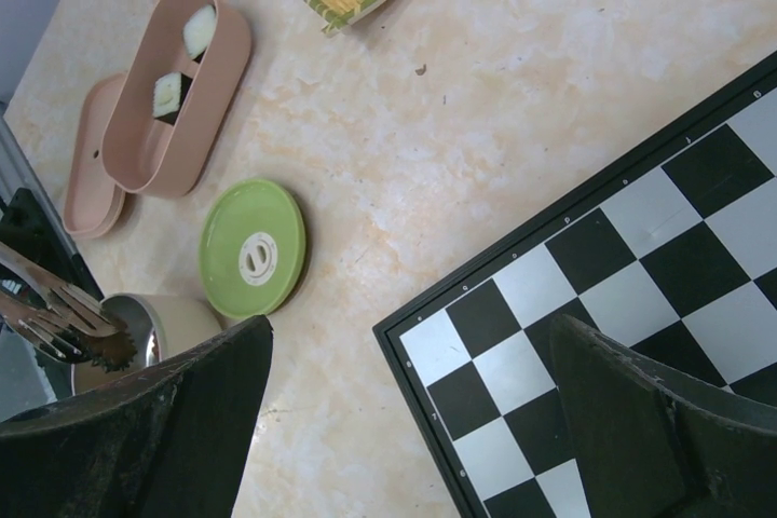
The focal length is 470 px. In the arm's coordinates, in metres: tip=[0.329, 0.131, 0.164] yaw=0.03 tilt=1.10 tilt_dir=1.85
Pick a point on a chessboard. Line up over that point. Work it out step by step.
Chessboard: at (707, 250)
Spot straight below the gripper: (514, 333)
Gap right in the image ≈ 0.098 m
Gap up in the image ≈ 0.039 m
Image right, in the arm's axes = (cos(yaw), sin(yaw)) = (cos(0.03), sin(0.03)) = (1.000, 0.030)
Image up, in the arm's axes = (-sin(yaw), cos(yaw)) = (-0.030, 1.000)
Move = gap right × image right + gap up × image up = 0.098 × (1.000, 0.030) + 0.039 × (-0.030, 1.000) = (0.097, 0.042) m
Goal = tip + move = (0.329, 0.131) + (0.097, 0.042) = (0.426, 0.173) m
Distance to move = √(0.097² + 0.042²) = 0.106 m
Lined up already (within 0.02 m)? 0.106 ≥ 0.02, so no
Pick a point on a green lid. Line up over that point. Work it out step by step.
Green lid: at (253, 236)
Spot straight below the gripper: (514, 333)
Gap right in the image ≈ -0.219 m
Gap up in the image ≈ 0.080 m
Image right, in the arm's axes = (cos(yaw), sin(yaw)) = (cos(0.03), sin(0.03)) = (1.000, 0.030)
Image up, in the arm's axes = (-sin(yaw), cos(yaw)) = (-0.030, 1.000)
Move = gap right × image right + gap up × image up = -0.219 × (1.000, 0.030) + 0.080 × (-0.030, 1.000) = (-0.221, 0.073) m
Goal = tip + move = (0.329, 0.131) + (-0.221, 0.073) = (0.108, 0.204) m
Distance to move = √((-0.221)² + 0.073²) = 0.233 m
Lined up already (within 0.02 m)? 0.233 ≥ 0.02, so no
